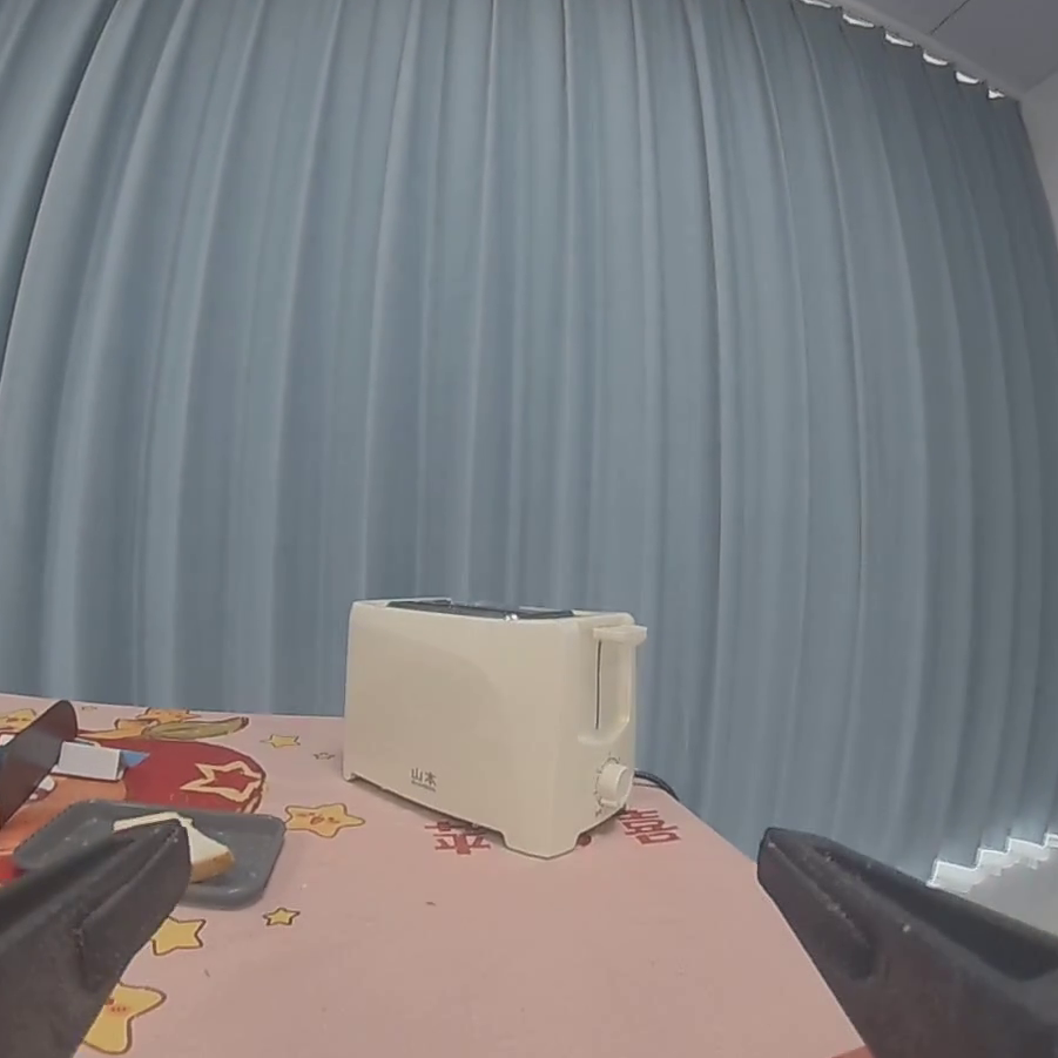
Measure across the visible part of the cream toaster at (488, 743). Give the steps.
Actual size ≈ 15.7 cm
Opposite edges: (482, 827), (499, 607)
Size in pixels = √((499 − 482)² + (827 − 607)²) = 221 px
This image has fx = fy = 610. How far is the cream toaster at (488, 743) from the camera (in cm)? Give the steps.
Depth = focal length × actual size ÷ size in pixels = 610 × 15.7 ÷ 221 = 43.3 cm
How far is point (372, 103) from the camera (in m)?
1.251
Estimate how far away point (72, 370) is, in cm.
113.4
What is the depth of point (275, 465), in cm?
117.9
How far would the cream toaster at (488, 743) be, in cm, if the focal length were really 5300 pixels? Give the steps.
Depth = focal length × actual size ÷ size in pixels = 5300 × 15.7 ÷ 221 = 376.5 cm
